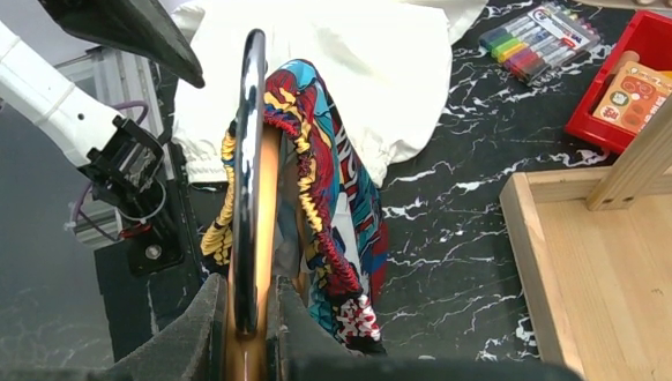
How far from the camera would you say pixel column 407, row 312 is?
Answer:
The camera is 0.570 m from pixel column 407, row 312.
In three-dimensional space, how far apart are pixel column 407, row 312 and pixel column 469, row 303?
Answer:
Just about 0.070 m.
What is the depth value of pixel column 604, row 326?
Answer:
Close to 0.557 m.
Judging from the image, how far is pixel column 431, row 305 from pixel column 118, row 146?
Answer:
The distance is about 0.389 m.
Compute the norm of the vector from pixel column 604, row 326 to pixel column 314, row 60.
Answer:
approx 0.473 m
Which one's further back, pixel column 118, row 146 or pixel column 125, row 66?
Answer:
Pixel column 125, row 66 is further.
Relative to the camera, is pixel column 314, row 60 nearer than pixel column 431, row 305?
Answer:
no
